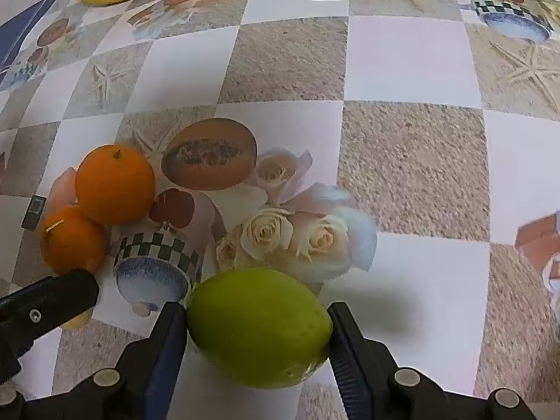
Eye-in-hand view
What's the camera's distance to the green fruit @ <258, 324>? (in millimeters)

It's roughly 97 millimeters from the lens.

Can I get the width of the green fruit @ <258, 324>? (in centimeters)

Just about 4.2 centimeters.

